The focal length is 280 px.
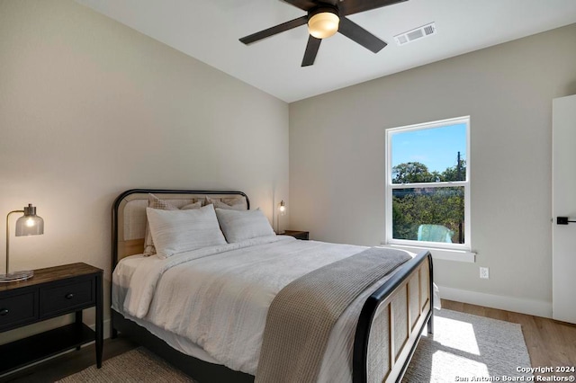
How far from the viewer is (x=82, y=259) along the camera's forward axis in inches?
93.0

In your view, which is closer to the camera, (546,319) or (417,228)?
(546,319)

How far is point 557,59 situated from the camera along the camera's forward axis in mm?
2787

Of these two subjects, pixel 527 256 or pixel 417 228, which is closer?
pixel 527 256

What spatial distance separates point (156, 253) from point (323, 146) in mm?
2854

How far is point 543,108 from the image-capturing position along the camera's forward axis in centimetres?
284

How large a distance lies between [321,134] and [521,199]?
2.59 meters

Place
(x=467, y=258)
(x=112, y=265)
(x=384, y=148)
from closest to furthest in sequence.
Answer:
(x=112, y=265), (x=467, y=258), (x=384, y=148)

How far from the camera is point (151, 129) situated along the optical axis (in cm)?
287

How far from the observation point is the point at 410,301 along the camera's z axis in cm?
193

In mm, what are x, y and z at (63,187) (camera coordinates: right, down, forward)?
(-1805, -33, 2271)

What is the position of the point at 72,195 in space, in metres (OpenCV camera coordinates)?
(-1.77, 0.03, 2.32)

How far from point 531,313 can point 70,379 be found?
4.04 meters

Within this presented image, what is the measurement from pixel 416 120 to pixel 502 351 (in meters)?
2.55

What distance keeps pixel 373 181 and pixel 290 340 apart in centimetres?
298

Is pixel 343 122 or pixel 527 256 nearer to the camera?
pixel 527 256

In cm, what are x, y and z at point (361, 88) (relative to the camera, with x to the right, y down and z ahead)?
(104, -146, 400)

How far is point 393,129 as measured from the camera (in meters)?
3.80

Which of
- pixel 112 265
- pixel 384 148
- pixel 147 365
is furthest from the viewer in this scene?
pixel 384 148

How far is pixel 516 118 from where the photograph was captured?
296 cm

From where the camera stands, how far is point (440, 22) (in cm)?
262

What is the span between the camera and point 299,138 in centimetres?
467

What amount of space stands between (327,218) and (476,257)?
1.94 m
